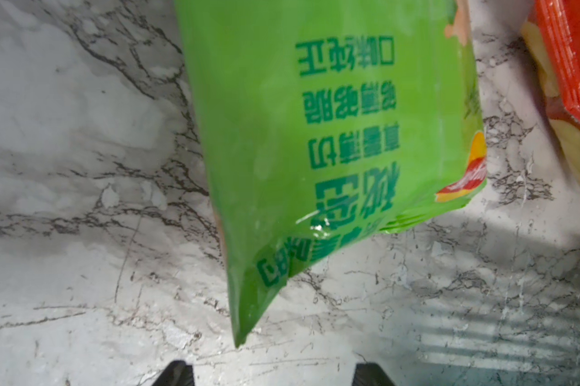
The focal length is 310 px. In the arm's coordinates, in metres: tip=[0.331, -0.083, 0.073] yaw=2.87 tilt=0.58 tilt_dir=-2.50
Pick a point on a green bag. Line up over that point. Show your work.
Green bag: pixel (324, 13)
Going straight down, the gripper lands at: (226, 309)
Gap right in the picture ≈ 0.008 m
Gap up in the picture ≈ 0.098 m
Picture right, in the arm's axes = (cos(yaw), sin(yaw)) = (cos(2.87), sin(2.87)) = (-0.963, 0.268)
Picture up, in the arm's axes = (-sin(yaw), cos(yaw)) = (-0.268, -0.963)
Move = gap right × picture right + gap up × picture up = 0.008 × (-0.963, 0.268) + 0.098 × (-0.268, -0.963) = (-0.034, -0.092) m
Target = tip + move = (0.331, -0.083) + (-0.034, -0.092) = (0.297, -0.175) m
Length of the move = √((-0.034)² + (-0.092)²) = 0.098 m
Lined up before the move (within 0.02 m)? 0.098 ≥ 0.02, so no
